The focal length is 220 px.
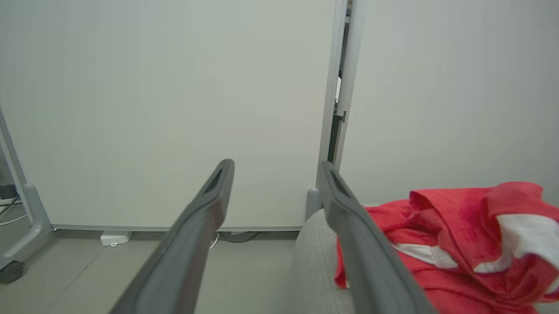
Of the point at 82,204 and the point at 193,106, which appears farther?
the point at 82,204

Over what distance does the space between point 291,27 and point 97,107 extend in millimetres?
584

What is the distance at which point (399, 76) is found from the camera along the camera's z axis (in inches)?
23.44

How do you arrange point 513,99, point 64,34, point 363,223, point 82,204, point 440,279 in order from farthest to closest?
point 82,204
point 513,99
point 64,34
point 440,279
point 363,223

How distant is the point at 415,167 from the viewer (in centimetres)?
70.8

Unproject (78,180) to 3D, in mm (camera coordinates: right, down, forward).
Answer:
(-646, 81, 672)

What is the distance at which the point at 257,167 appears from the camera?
0.686 meters

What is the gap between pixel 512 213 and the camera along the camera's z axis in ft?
0.531

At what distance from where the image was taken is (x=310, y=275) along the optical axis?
1.095 ft

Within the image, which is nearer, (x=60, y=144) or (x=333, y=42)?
(x=333, y=42)

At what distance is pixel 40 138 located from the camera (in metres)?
0.616

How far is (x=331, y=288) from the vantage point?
0.936ft

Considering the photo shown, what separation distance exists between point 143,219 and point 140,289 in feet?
2.728

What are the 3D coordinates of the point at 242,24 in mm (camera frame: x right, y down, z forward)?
(-89, -334, 536)

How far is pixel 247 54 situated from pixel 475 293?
60.7 cm

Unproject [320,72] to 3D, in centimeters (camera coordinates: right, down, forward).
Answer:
(11.9, -23.1, 58.9)

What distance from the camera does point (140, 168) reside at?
668 mm

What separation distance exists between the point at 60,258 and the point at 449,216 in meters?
1.071

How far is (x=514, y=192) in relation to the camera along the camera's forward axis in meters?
0.173

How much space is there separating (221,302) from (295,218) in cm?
34.2

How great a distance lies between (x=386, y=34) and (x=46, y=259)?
1274mm

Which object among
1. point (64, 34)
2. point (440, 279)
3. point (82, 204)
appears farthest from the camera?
point (82, 204)
